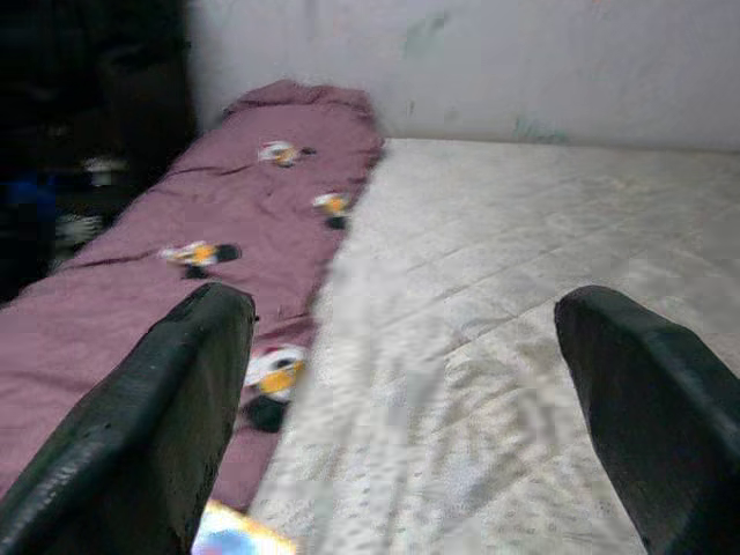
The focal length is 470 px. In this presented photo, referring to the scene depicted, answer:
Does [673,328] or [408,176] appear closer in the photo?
[673,328]

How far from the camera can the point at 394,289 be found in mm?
747

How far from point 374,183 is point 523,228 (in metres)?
0.355

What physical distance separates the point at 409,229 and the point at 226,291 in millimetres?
819

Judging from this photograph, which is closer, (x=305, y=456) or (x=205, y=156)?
(x=305, y=456)

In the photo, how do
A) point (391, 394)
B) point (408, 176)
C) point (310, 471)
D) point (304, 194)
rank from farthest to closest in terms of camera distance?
point (408, 176)
point (304, 194)
point (391, 394)
point (310, 471)

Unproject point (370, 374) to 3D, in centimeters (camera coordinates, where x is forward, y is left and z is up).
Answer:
(60.1, -0.2, -12.7)

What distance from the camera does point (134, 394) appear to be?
6.1 cm

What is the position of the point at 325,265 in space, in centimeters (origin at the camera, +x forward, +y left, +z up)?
(79.4, 7.3, 1.4)

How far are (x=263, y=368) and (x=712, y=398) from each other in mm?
559

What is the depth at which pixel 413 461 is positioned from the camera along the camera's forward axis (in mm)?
497

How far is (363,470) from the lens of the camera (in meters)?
0.491

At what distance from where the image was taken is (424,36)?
1.204 metres

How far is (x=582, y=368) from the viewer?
95mm

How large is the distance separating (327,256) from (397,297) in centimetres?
15.9

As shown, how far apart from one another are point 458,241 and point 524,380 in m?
0.340

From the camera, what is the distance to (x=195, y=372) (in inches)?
2.76

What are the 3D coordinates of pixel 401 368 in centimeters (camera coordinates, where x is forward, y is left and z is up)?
(60.7, -4.2, -12.1)

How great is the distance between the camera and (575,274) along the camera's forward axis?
77.0 cm

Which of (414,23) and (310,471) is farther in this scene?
(414,23)

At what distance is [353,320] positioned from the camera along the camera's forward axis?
2.250 ft

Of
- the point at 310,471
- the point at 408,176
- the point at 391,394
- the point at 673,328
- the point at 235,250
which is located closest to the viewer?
the point at 673,328

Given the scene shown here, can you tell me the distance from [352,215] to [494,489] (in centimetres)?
60.6
